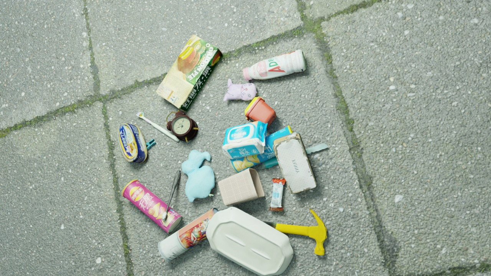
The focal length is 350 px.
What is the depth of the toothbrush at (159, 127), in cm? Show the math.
Edge pixels: (137, 112), (178, 141)
Physical size across the line of sight ≈ 17.4 cm
Size in the image = √((178 - 137)² + (141 - 112)²) = 50 px
Distance from the camera = focal length × physical size / size in the image = 350 × 17.4 / 50 = 121.8 cm
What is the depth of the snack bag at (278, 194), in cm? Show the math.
Edge pixels: (279, 178), (276, 211)
Physical size across the line of sight ≈ 10.0 cm
Size in the image = √((279 - 276)² + (211 - 178)²) = 33 px
Distance from the camera = focal length × physical size / size in the image = 350 × 10.0 / 33 = 106.1 cm
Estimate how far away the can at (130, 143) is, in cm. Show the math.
Edge pixels: (126, 123), (138, 163)
Physical size across the line of sight ≈ 14.3 cm
Size in the image = √((138 - 126)² + (163 - 123)²) = 42 px
Distance from the camera = focal length × physical size / size in the image = 350 × 14.3 / 42 = 119.2 cm
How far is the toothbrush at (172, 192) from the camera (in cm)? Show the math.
Edge pixels: (179, 170), (163, 221)
Physical size across the line of sight ≈ 17.3 cm
Size in the image = √((179 - 163)² + (221 - 170)²) = 53 px
Distance from the camera = focal length × physical size / size in the image = 350 × 17.3 / 53 = 114.2 cm
